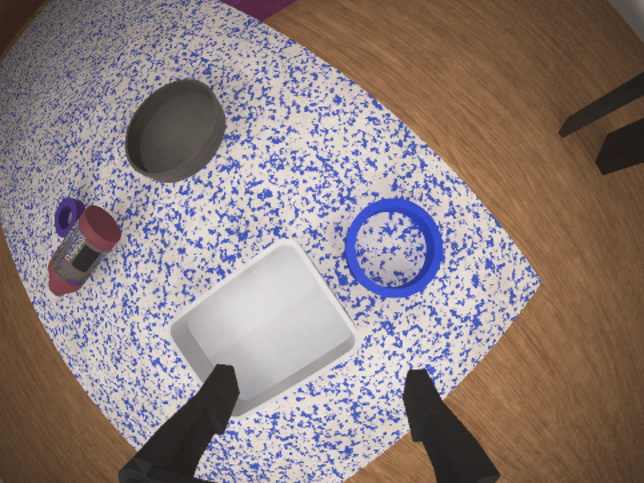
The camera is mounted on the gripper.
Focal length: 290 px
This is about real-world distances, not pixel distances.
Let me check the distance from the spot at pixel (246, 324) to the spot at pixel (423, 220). ~20.2 cm
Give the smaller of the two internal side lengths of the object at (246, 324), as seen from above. ~10.8 cm
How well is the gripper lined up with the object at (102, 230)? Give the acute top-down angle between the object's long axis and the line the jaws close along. ~38°
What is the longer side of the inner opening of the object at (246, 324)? ~14.6 cm
